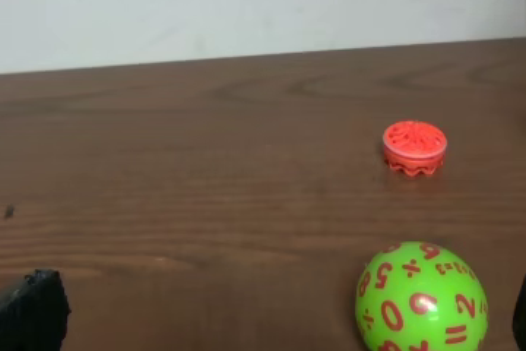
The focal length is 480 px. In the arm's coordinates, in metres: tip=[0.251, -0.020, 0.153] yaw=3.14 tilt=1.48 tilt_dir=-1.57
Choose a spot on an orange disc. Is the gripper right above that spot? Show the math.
Orange disc: pixel (414, 139)
Where the gripper would land: below the picture
Error right in the picture ≈ 0.103 m
Error up in the picture ≈ 0.266 m
Picture right, in the arm's axes = (cos(yaw), sin(yaw)) = (cos(3.14), sin(3.14)) = (-1.000, 0.002)
Picture up, in the arm's axes = (-sin(yaw), cos(yaw)) = (-0.002, -1.000)
Move = error right * picture right + error up * picture up = 0.103 * (-1.000, 0.002) + 0.266 * (-0.002, -1.000) = (-0.104, -0.266) m
Goal = tip + move = (0.251, -0.020) + (-0.104, -0.266) = (0.147, -0.286) m
Length of the move = sqrt((-0.104)^2 + (-0.266)^2) = 0.286 m
Lined up (within 0.02 m)? 0.286 >= 0.02, so no
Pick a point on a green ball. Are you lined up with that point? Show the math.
Green ball: pixel (420, 290)
Where the gripper would land: below the picture
Error right in the picture ≈ 0.060 m
Error up in the picture ≈ 0.083 m
Picture right, in the arm's axes = (cos(yaw), sin(yaw)) = (cos(3.14), sin(3.14)) = (-1.000, 0.002)
Picture up, in the arm's axes = (-sin(yaw), cos(yaw)) = (-0.002, -1.000)
Move = error right * picture right + error up * picture up = 0.060 * (-1.000, 0.002) + 0.083 * (-0.002, -1.000) = (-0.060, -0.083) m
Goal = tip + move = (0.251, -0.020) + (-0.060, -0.083) = (0.191, -0.103) m
Length of the move = sqrt((-0.060)^2 + (-0.083)^2) = 0.102 m
Lined up (within 0.02 m)? 0.102 >= 0.02, so no
